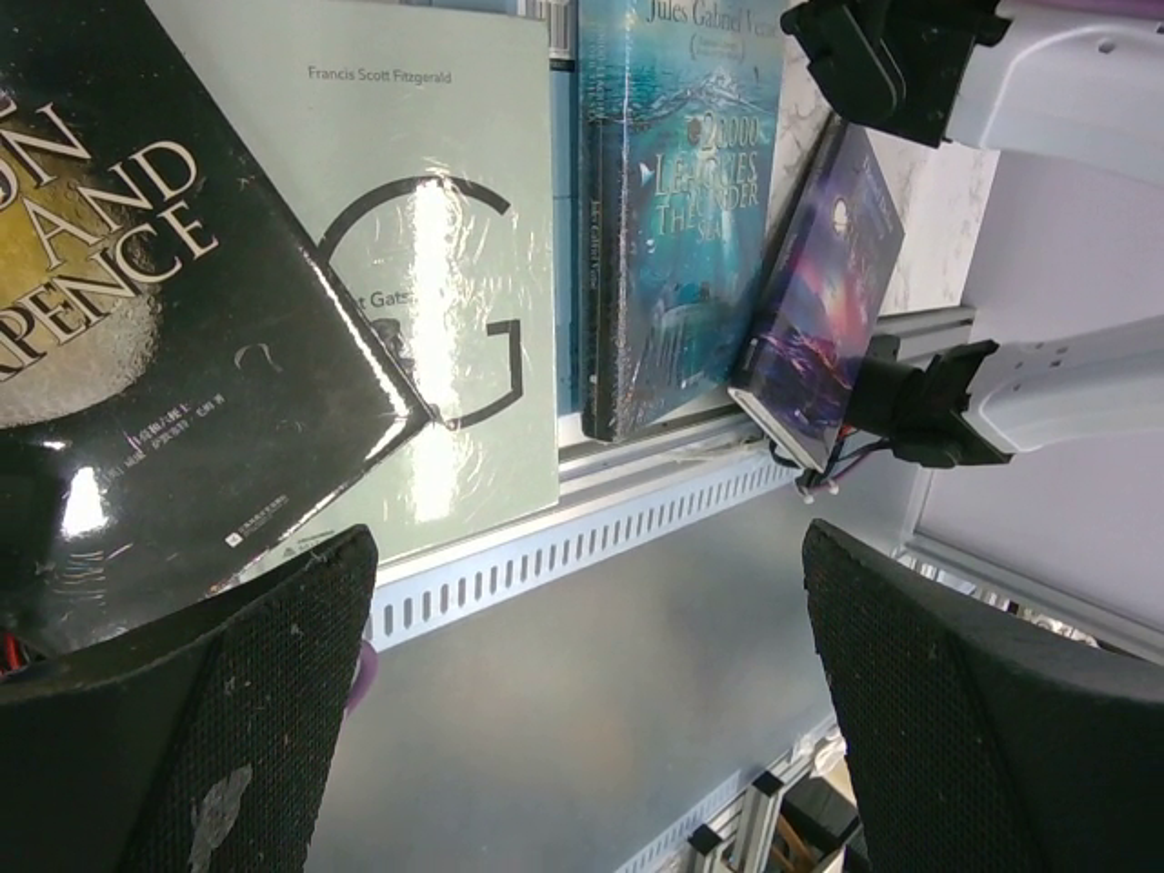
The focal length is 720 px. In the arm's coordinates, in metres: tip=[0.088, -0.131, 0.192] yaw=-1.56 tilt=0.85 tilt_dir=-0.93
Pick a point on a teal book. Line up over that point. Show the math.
Teal book: pixel (681, 73)
Where the gripper would land: (301, 368)
Error right in the image ≈ 0.191 m
Error up in the image ≈ 0.099 m
Image right, in the arm's axes = (cos(yaw), sin(yaw)) = (cos(-1.56), sin(-1.56)) = (0.011, -1.000)
Image up, in the arm's axes = (-sin(yaw), cos(yaw)) = (1.000, 0.011)
Move = error right × image right + error up × image up = 0.191 × (0.011, -1.000) + 0.099 × (1.000, 0.011) = (0.101, -0.190) m
Target = tip + move = (0.088, -0.131) + (0.101, -0.190) = (0.189, -0.321) m
Length of the move = √(0.101² + (-0.190)²) = 0.215 m
Lined up to begin with (within 0.02 m)? 0.215 ≥ 0.02, so no
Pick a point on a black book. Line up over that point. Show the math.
Black book: pixel (200, 390)
Where the gripper would land: (301, 368)
Error right in the image ≈ -0.033 m
Error up in the image ≈ -0.001 m
Image right, in the arm's axes = (cos(yaw), sin(yaw)) = (cos(-1.56), sin(-1.56)) = (0.011, -1.000)
Image up, in the arm's axes = (-sin(yaw), cos(yaw)) = (1.000, 0.011)
Move = error right × image right + error up × image up = -0.033 × (0.011, -1.000) + (-0.001) × (1.000, 0.011) = (-0.001, 0.033) m
Target = tip + move = (0.088, -0.131) + (-0.001, 0.033) = (0.087, -0.098) m
Length of the move = √((-0.001)² + 0.033²) = 0.033 m
Lined up to begin with (within 0.02 m)? 0.033 ≥ 0.02, so no
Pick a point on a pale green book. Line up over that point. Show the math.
Pale green book: pixel (393, 119)
Where the gripper would land: (301, 368)
Error right in the image ≈ 0.052 m
Error up in the image ≈ 0.079 m
Image right, in the arm's axes = (cos(yaw), sin(yaw)) = (cos(-1.56), sin(-1.56)) = (0.011, -1.000)
Image up, in the arm's axes = (-sin(yaw), cos(yaw)) = (1.000, 0.011)
Move = error right × image right + error up × image up = 0.052 × (0.011, -1.000) + 0.079 × (1.000, 0.011) = (0.080, -0.051) m
Target = tip + move = (0.088, -0.131) + (0.080, -0.051) = (0.168, -0.182) m
Length of the move = √(0.080² + (-0.051)²) = 0.095 m
Lined up to begin with (within 0.02 m)? 0.095 ≥ 0.02, so no
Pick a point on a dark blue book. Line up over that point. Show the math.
Dark blue book: pixel (793, 377)
Where the gripper would land: (301, 368)
Error right in the image ≈ 0.325 m
Error up in the image ≈ -0.082 m
Image right, in the arm's axes = (cos(yaw), sin(yaw)) = (cos(-1.56), sin(-1.56)) = (0.011, -1.000)
Image up, in the arm's axes = (-sin(yaw), cos(yaw)) = (1.000, 0.011)
Move = error right × image right + error up × image up = 0.325 × (0.011, -1.000) + (-0.082) × (1.000, 0.011) = (-0.078, -0.326) m
Target = tip + move = (0.088, -0.131) + (-0.078, -0.326) = (0.010, -0.457) m
Length of the move = √((-0.078)² + (-0.326)²) = 0.335 m
Lined up to begin with (within 0.02 m)? 0.335 ≥ 0.02, so no
